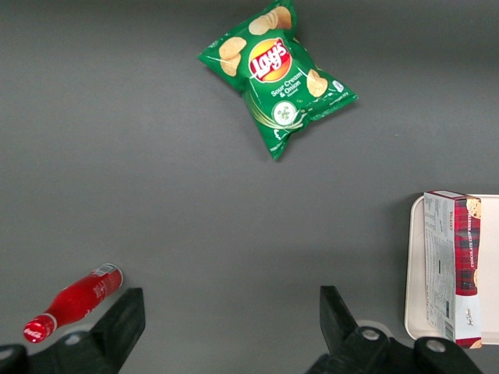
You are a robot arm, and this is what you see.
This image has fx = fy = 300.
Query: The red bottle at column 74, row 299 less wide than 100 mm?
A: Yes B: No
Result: A
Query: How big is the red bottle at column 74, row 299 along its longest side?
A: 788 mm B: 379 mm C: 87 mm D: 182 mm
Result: D
